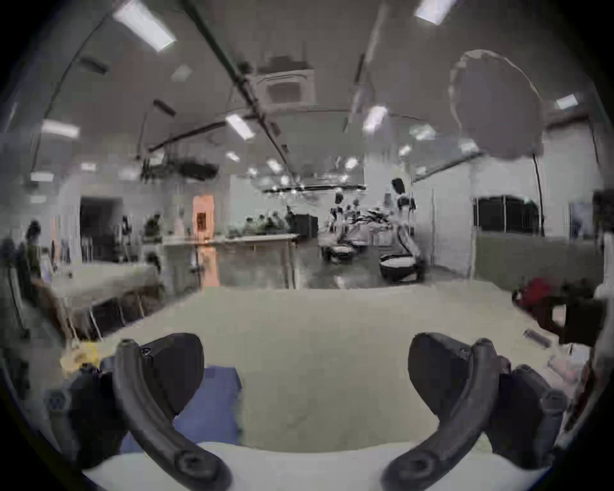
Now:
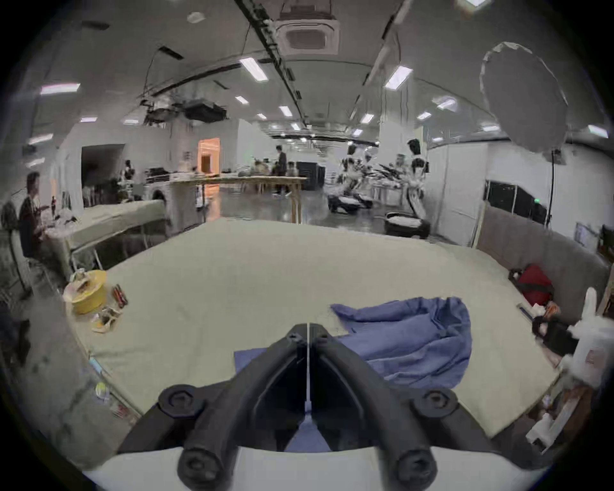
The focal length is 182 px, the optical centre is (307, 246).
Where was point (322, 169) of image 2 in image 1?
[315, 218]
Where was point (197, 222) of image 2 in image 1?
[192, 285]
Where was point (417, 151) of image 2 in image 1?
[401, 190]
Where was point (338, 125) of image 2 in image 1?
[325, 174]
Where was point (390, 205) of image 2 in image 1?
[384, 246]
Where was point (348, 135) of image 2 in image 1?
[336, 182]
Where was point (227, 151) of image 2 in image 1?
[221, 208]
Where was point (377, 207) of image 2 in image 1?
[371, 251]
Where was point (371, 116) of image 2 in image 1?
[355, 160]
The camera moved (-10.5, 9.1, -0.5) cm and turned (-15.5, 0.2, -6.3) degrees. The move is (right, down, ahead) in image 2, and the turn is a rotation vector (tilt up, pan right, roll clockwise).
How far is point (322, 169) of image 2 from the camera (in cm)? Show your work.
Match in image 1: (315, 218)
Lens distortion: small
Corrected for the turn = (315, 218) rotated by (15.5, -0.2, 6.3) degrees = (321, 165)
Shift in y = 165 - 169 = -4 px, too small to triangulate
Depth ≈ 759.3 cm
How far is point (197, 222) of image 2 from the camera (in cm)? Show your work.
Match in image 1: (192, 285)
Lens distortion: too large to triangulate
Depth ≈ 263.0 cm
